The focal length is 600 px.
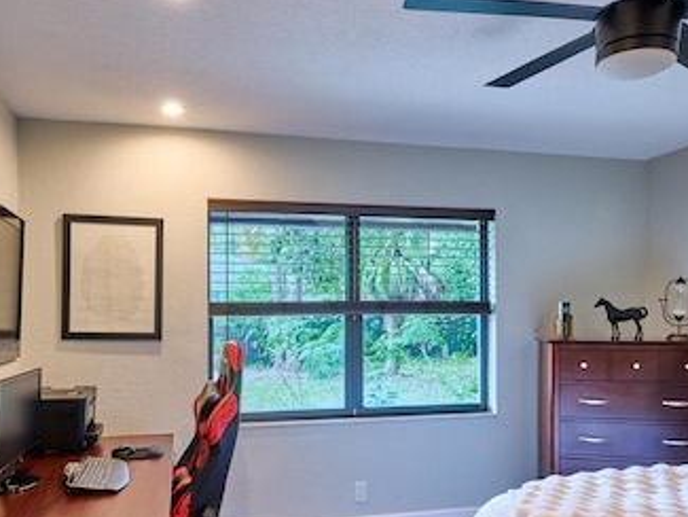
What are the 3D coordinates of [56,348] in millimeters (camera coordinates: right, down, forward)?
(-1572, 495, 3118)

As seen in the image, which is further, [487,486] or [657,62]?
[487,486]

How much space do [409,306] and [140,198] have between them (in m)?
1.75

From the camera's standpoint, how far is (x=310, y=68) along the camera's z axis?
2676 millimetres

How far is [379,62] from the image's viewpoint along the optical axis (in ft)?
8.67

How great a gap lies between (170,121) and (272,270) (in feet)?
3.29

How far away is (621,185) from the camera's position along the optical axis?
14.3ft

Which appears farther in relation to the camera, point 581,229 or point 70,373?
point 581,229

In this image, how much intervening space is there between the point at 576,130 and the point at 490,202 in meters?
0.65

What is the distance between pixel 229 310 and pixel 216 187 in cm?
71

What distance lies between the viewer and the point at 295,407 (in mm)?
3560

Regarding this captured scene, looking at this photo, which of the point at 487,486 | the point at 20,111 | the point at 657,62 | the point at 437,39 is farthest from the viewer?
the point at 487,486

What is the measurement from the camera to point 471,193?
3995mm

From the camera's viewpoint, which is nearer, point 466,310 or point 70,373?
point 70,373

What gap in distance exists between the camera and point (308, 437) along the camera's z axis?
3.47 meters

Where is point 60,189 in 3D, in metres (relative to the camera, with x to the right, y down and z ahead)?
(-1.55, -0.36, 3.20)

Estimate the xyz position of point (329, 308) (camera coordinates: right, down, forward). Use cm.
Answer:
(-10, 32, 365)

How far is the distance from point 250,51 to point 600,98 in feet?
5.82

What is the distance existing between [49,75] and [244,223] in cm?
129

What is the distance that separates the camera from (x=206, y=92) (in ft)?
9.51

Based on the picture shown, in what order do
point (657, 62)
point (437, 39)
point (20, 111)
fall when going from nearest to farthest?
point (657, 62)
point (437, 39)
point (20, 111)

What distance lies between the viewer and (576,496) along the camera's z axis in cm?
219

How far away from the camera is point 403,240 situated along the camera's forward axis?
3.88m
